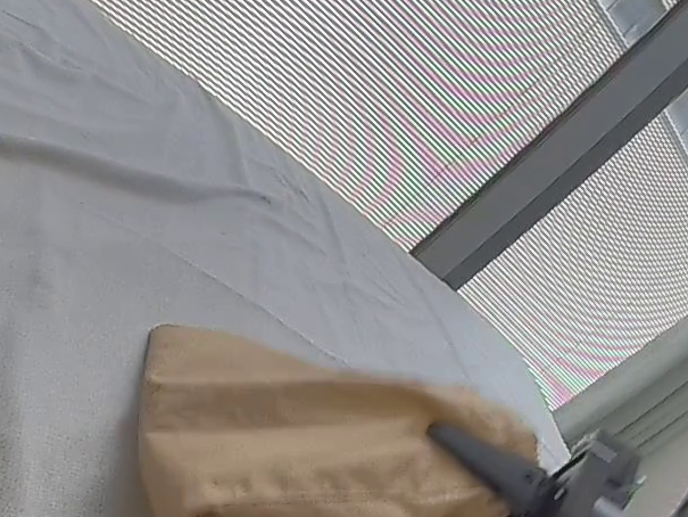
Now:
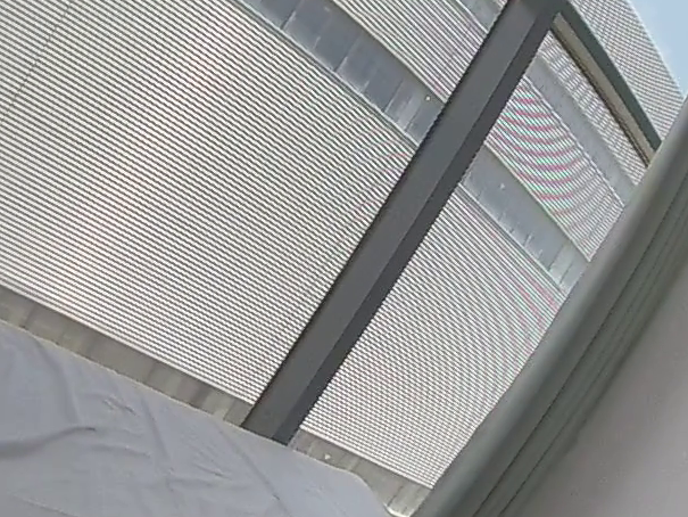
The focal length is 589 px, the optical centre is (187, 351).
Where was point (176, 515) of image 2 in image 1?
[354, 332]
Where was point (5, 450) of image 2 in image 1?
[157, 190]
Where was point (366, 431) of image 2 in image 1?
[543, 303]
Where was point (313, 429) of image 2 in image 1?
[487, 284]
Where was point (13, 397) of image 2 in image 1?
[172, 137]
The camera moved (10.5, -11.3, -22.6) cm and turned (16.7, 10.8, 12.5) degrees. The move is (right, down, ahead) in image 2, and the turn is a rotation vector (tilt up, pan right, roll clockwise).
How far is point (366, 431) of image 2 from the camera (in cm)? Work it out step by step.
Same point in image 1: (543, 303)
Lens distortion: too large to triangulate
Depth ≈ 185.7 cm
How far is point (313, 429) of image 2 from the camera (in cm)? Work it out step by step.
Same point in image 1: (487, 284)
Lens distortion: too large to triangulate
Depth ≈ 179.5 cm
